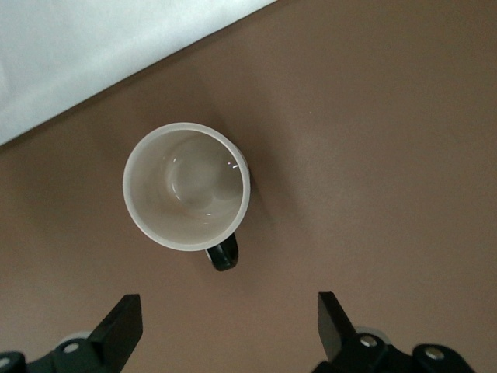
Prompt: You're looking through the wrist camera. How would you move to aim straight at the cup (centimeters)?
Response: left by 5.2 cm, up by 5.4 cm

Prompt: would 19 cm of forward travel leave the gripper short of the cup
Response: no

